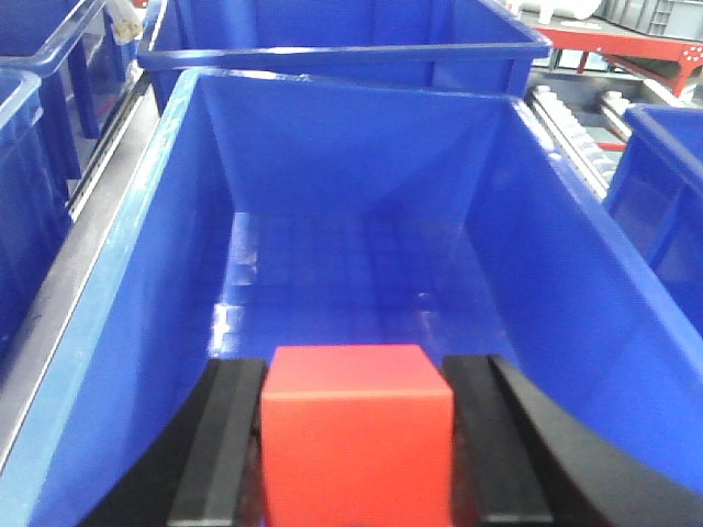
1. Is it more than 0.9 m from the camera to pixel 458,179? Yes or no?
no
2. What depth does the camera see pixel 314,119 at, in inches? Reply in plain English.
The z-distance from the camera to pixel 314,119 is 23.2 in.
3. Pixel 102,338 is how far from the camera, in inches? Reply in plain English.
From where the picture was taken, pixel 102,338 is about 11.1 in away.
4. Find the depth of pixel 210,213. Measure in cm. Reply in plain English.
From the viewpoint of this photo, pixel 210,213 is 60.0 cm away.
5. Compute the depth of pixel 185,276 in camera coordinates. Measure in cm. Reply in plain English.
From the lens, pixel 185,276 is about 48.5 cm away.
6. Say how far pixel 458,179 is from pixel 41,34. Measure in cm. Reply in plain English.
Between pixel 458,179 and pixel 41,34, the distance is 62.2 cm.
